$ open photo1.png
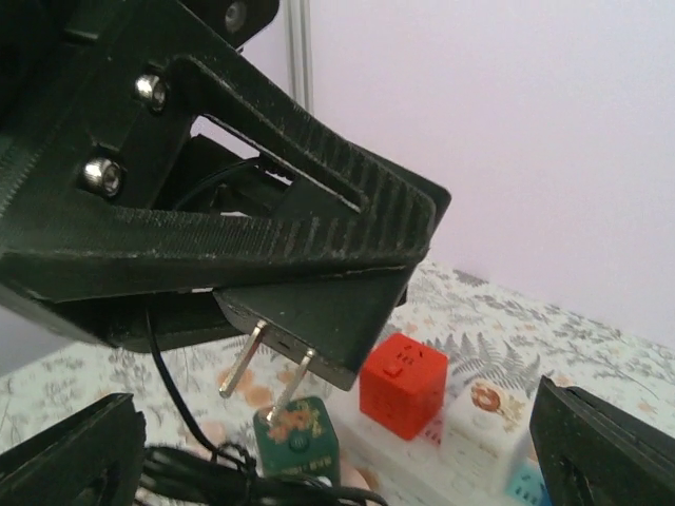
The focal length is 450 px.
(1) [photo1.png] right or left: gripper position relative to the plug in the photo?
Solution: Left
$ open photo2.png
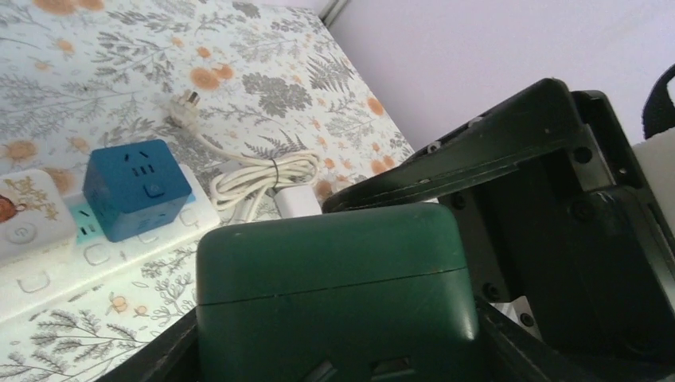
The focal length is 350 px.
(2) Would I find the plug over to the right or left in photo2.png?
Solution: Left
